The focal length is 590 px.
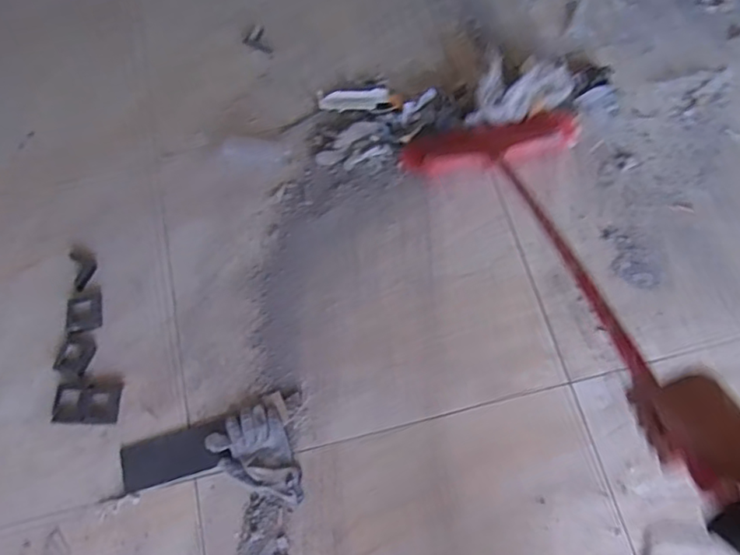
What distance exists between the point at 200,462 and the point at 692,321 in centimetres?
101.7

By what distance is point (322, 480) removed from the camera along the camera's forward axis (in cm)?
114.6

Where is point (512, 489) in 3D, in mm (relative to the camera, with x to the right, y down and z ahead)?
(270, 401, 1118)

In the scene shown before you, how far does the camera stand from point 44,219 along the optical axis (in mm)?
1312

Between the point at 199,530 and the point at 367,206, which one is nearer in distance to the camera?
the point at 199,530

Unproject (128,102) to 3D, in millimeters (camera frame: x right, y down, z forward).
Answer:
(-572, -413, 1386)

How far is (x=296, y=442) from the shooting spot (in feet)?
3.814

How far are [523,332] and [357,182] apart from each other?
486 mm

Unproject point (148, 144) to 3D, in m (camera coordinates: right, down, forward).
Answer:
(-0.515, -0.309, 1.363)

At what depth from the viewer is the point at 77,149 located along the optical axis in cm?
135.2

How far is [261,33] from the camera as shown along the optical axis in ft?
4.690

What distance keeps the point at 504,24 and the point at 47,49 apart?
107.7cm

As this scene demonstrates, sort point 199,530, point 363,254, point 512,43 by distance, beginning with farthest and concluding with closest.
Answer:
point 512,43 → point 363,254 → point 199,530

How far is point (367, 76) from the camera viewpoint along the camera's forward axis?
140.3cm

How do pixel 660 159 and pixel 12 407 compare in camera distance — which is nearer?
pixel 12 407

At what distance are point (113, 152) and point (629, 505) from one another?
1305mm

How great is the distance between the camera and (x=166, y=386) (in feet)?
3.969

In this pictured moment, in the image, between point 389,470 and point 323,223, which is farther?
point 323,223

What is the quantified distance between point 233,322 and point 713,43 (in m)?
1.245

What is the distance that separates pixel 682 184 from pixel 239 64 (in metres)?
1.044

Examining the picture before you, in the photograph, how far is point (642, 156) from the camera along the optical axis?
1.297 metres

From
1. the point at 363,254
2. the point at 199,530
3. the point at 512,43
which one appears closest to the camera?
the point at 199,530

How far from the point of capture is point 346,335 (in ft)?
4.025
